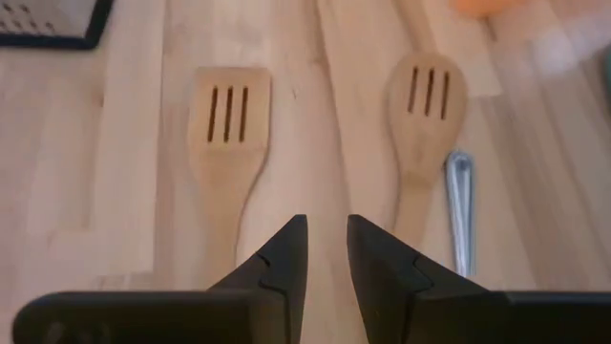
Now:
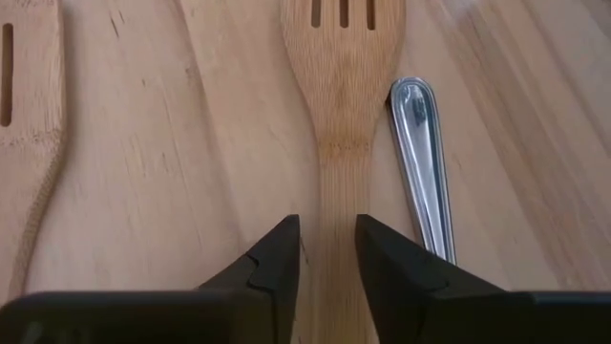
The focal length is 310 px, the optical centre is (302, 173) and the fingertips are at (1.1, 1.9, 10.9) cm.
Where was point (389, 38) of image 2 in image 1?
[452, 126]
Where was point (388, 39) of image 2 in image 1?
[451, 127]
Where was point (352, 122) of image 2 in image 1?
[423, 171]
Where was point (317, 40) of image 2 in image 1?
[409, 121]
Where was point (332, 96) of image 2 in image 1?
[413, 153]
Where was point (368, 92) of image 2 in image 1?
[435, 156]
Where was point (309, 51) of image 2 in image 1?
[403, 125]
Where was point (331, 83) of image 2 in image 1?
[414, 146]
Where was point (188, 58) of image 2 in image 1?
[334, 120]
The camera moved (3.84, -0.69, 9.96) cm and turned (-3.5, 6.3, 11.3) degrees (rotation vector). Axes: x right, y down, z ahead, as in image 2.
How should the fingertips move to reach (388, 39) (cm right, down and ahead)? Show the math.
Match in image 1: (451, 127)
Lens distortion: small
Without the rotation = (451, 127) rotated by (3.5, -6.3, -11.3) degrees = (400, 86)
Shift in y = 86 − 39 = 47 px
Pixels from centre = 86 − 173 = -87 px
Depth = (focal length × move down − pixels from centre × move ahead) ÷ shift = (310 × (-0.69) − (-87) × 9.96) ÷ 47 = (-213.9 − (-866.52)) ÷ 47 = 652.62 ÷ 47 = 13.9 cm
Right of the camera = (x − centre x) × depth ÷ focal length = (388 − 302) × 13.9 ÷ 310 = 3.9 cm
Down from the camera = (y − centre y) × depth ÷ focal length = (39 − 173) × 13.9 ÷ 310 = -6.0 cm
From the fingertips = (right, down, depth) − fingertips = (3.9, -6.0, 13.9) − (1.1, 1.9, 10.9) = (2.8, -7.9, 3.0) cm
Between the fingers? no
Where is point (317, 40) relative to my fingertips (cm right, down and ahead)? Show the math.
Match in image 1: (409, 121)
Lens distortion: small
Without the rotation = (409, 121) rotated by (3.5, -6.3, -11.3) degrees = (360, 87)
Shift in y = 87 − 40 = 47 px
Pixels from centre = 87 − 173 = -86 px
Depth = (focal length × move down − pixels from centre × move ahead) ÷ shift = (310 × (-0.69) − (-86) × 9.96) ÷ 47 = (-213.9 − (-856.56)) ÷ 47 = 642.66 ÷ 47 = 13.7 cm
Right of the camera = (x − centre x) × depth ÷ focal length = (317 − 302) × 13.7 ÷ 310 = 0.7 cm
Down from the camera = (y − centre y) × depth ÷ focal length = (40 − 173) × 13.7 ÷ 310 = -5.9 cm
From the fingertips = (right, down, depth) − fingertips = (0.7, -5.9, 13.7) − (1.1, 1.9, 10.9) = (-0.4, -7.8, 2.8) cm
Between the fingers? no
